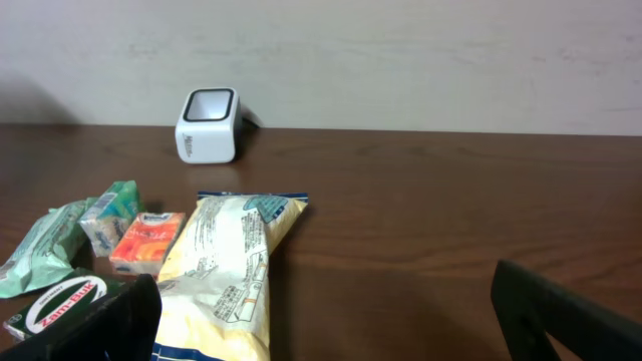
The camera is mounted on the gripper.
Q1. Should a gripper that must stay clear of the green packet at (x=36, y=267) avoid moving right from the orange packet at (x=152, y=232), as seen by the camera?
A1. No.

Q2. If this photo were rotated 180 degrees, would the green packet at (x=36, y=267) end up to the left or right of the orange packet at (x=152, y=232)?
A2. Right.

